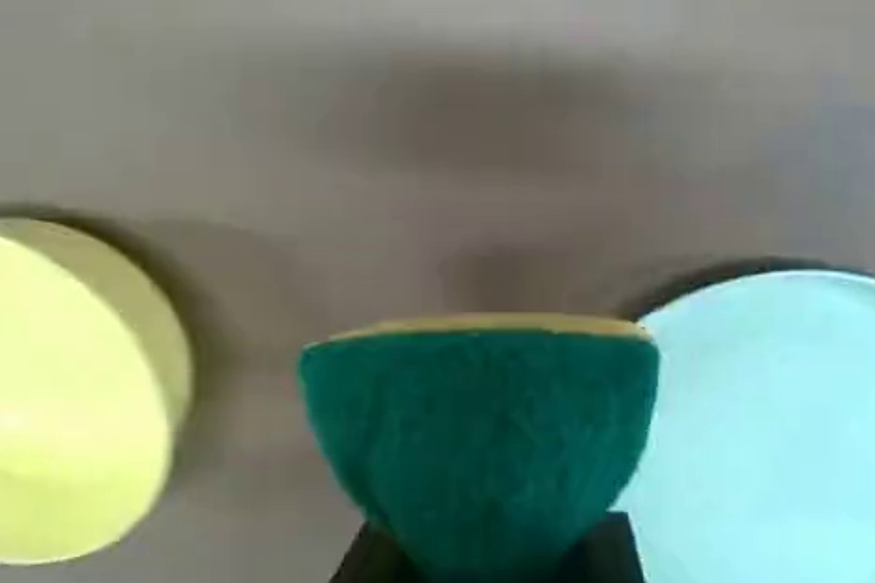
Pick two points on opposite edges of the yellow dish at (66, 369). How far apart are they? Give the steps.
Actual size ≈ 11.0 cm
Opposite edges: (66, 228), (66, 557)
Apparent size = 557 - 228 = 329 px
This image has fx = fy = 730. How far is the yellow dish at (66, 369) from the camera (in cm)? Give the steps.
Depth = focal length · actual size / apparent size = 730 · 11.0 / 329 = 24.4 cm
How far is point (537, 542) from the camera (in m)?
0.12
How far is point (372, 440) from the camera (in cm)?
11.6
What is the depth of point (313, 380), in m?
0.12
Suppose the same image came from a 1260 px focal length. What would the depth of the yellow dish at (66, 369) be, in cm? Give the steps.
Depth = focal length · actual size / apparent size = 1260 · 11.0 / 329 = 42.1 cm
